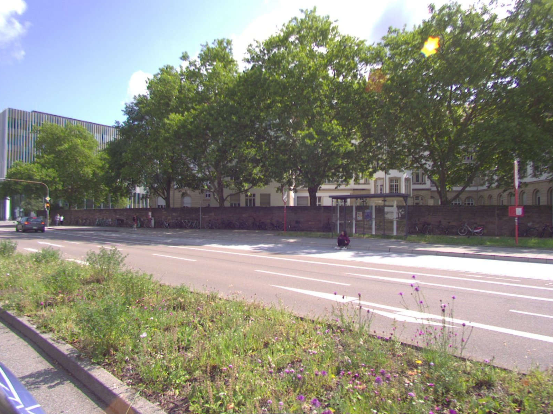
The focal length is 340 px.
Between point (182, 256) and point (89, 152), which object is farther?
point (89, 152)

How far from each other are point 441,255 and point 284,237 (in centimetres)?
1103

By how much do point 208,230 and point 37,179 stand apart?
95.6ft

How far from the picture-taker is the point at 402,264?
11.9 m

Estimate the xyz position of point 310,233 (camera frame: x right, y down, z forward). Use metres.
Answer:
(2.64, 1.99, 26.78)

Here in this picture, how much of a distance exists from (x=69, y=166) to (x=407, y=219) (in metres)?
48.0

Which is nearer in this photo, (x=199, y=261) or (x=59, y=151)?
(x=199, y=261)

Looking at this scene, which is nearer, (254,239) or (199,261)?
(199,261)

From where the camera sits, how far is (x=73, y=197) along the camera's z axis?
54336 millimetres

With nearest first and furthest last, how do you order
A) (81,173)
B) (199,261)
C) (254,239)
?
1. (199,261)
2. (254,239)
3. (81,173)

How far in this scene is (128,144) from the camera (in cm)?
3647

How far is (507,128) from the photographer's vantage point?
1928 cm

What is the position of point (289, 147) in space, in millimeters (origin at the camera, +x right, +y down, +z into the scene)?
(1040, -4467, 26733)

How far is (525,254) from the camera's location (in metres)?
12.4

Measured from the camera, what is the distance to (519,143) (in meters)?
20.2

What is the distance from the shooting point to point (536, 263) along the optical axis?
37.6 feet

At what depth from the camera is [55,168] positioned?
161 feet

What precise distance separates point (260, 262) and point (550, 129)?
66.9ft

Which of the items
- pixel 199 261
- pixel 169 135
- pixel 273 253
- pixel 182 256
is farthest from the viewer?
pixel 169 135

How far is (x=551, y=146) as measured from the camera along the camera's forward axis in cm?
1928

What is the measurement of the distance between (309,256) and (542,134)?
1616cm

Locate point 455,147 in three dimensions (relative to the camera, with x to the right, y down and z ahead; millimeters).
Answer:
(13582, -4352, 26036)

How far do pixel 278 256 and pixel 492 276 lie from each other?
7596 mm
